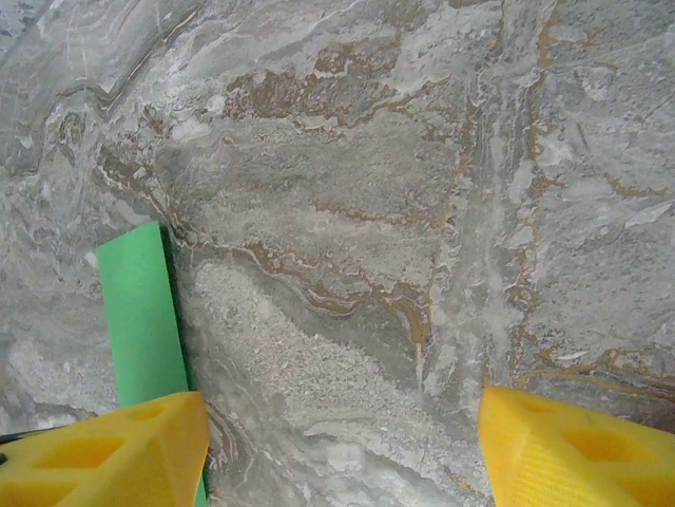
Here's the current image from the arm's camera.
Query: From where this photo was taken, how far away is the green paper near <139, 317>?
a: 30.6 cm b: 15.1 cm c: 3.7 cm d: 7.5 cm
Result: a
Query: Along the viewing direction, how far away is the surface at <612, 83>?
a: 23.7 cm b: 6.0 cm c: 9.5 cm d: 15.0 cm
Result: d
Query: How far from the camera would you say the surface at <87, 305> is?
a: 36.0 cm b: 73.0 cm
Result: a
